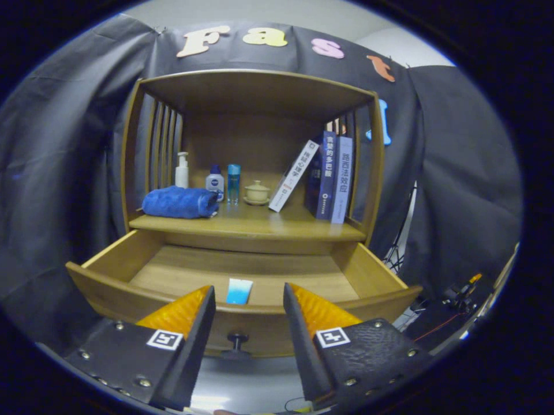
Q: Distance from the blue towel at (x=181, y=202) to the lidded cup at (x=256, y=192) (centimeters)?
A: 25.4 cm
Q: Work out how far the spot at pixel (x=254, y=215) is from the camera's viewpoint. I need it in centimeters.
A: 47.5 cm
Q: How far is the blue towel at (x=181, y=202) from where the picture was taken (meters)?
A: 0.369 m
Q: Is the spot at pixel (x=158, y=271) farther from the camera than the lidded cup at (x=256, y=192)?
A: No
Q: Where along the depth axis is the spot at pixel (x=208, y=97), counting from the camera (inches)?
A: 16.4 in
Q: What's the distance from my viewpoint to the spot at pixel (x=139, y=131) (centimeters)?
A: 56.4 cm
